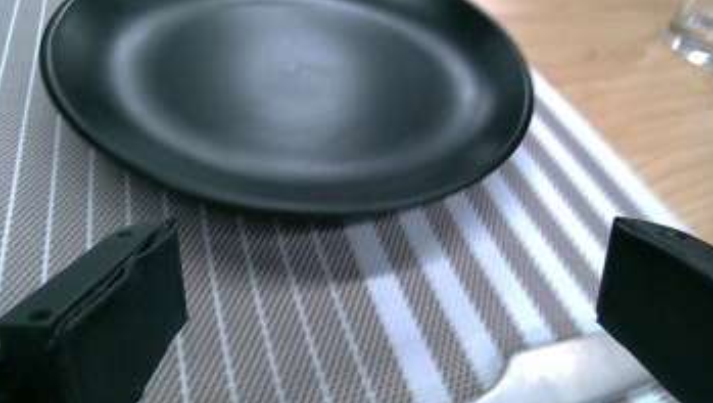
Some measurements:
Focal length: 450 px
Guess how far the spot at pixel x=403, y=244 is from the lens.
16.9 centimeters
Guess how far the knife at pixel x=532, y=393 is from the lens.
13.6 centimeters
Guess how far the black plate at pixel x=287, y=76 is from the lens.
21.8 centimeters
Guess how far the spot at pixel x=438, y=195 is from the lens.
15.0 centimeters
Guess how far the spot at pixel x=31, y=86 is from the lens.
19.5 centimeters
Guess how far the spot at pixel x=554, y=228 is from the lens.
18.6 centimeters
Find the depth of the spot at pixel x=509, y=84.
21.0 centimeters
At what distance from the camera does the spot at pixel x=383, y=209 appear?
14.3 centimeters
